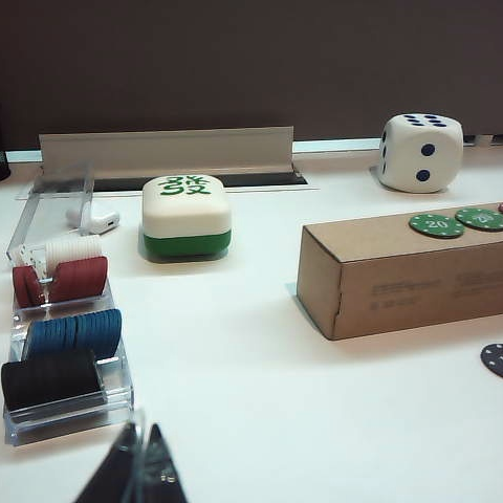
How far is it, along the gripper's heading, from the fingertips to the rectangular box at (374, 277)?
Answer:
22.3 centimeters
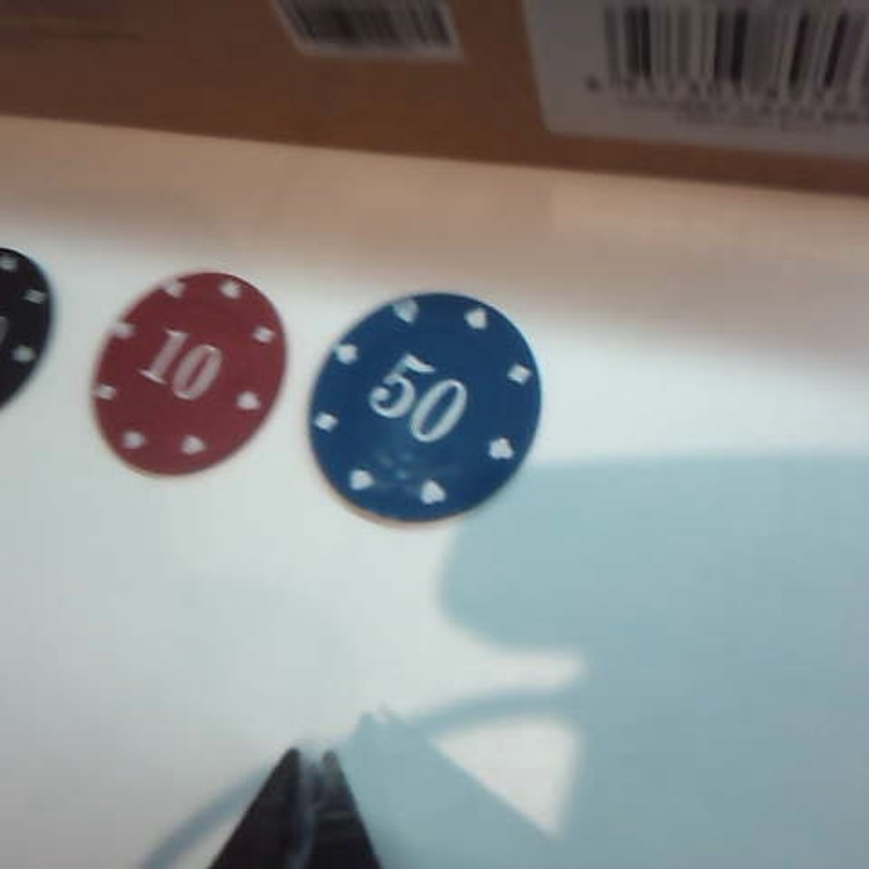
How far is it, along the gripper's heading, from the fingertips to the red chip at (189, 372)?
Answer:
6.8 centimeters
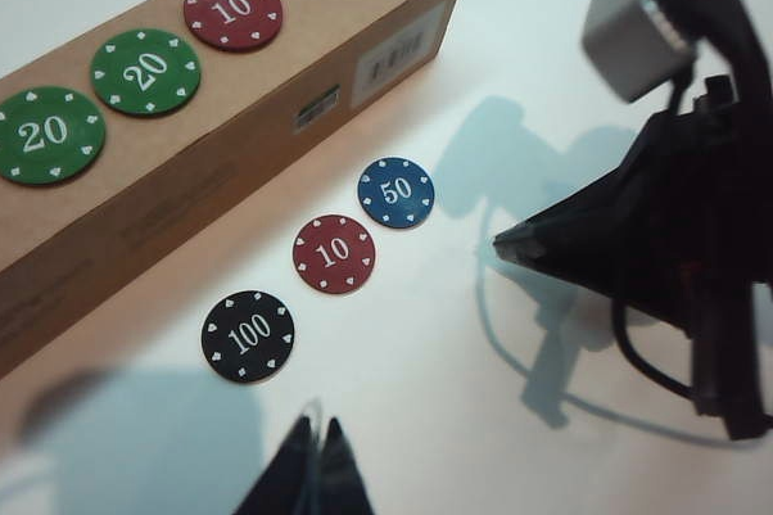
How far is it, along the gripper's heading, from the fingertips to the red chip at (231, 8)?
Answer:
17.7 centimeters
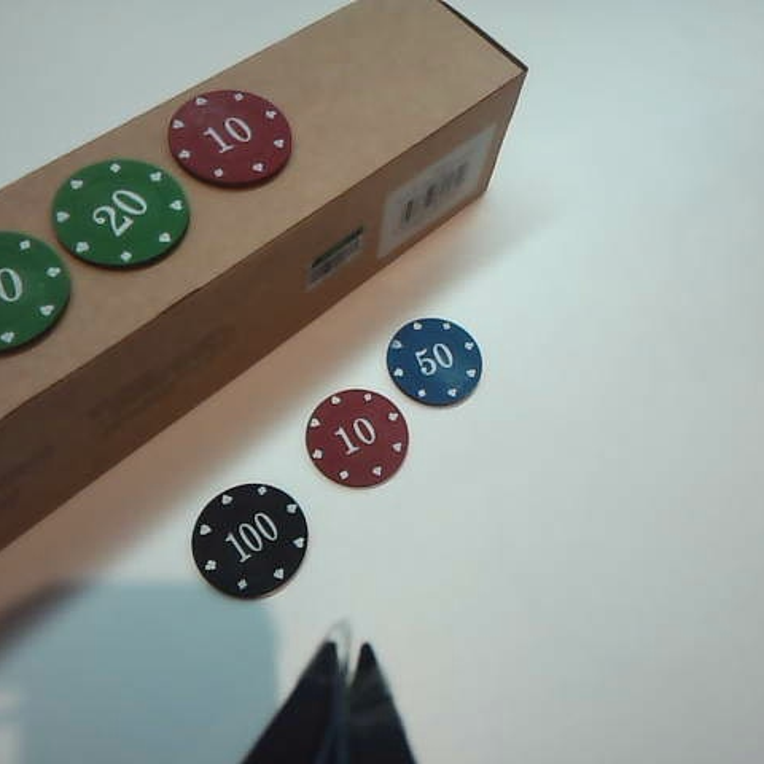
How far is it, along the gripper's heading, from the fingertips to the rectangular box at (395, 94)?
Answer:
20.8 centimeters
